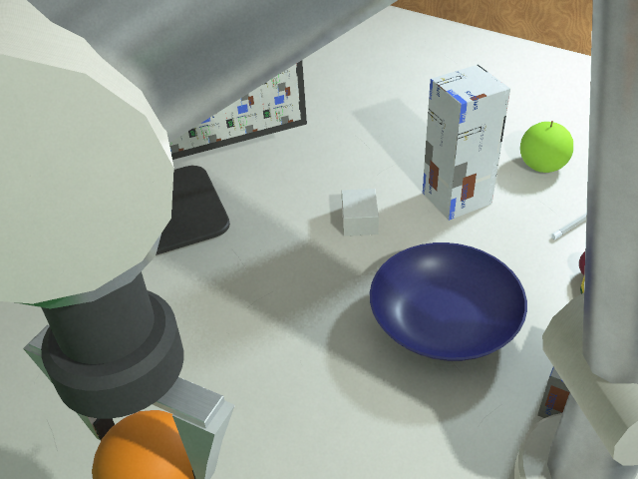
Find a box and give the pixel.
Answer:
(464,140)

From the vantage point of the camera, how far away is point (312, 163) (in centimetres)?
108.0

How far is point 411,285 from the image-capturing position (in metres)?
0.868

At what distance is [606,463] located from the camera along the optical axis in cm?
57.0

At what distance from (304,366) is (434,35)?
83.8cm

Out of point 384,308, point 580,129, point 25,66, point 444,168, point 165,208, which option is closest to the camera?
point 25,66

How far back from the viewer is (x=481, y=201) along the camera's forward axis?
3.194 feet

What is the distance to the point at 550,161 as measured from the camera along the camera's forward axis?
3.258 ft

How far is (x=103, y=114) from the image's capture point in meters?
0.215

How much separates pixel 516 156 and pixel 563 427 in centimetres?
56.3

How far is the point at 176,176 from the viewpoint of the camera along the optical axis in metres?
1.056

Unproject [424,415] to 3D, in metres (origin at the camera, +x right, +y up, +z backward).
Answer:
(0.114, -0.191, -0.741)

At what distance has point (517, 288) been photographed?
32.31 inches

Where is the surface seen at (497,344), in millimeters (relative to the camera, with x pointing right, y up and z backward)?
(204, -120, -774)

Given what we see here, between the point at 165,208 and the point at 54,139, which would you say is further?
the point at 165,208

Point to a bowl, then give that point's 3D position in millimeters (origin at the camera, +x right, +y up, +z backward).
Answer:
[448, 301], at (161, -78, -852)

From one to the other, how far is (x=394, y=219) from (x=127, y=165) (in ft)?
2.511

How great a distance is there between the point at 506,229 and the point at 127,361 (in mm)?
711

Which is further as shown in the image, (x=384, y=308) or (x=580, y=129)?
(x=580, y=129)
